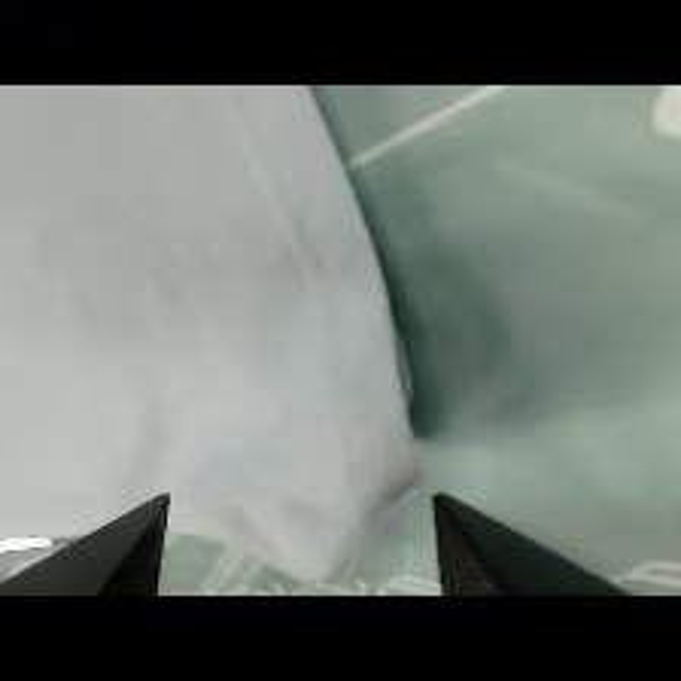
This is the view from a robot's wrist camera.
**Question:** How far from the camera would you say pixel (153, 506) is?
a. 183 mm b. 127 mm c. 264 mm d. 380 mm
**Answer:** a

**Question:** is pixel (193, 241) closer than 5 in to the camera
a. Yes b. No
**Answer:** b

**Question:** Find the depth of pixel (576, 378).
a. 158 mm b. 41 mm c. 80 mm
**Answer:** a

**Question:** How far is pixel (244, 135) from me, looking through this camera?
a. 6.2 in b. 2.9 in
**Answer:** a

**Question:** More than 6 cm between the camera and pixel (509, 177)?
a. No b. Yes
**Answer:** b

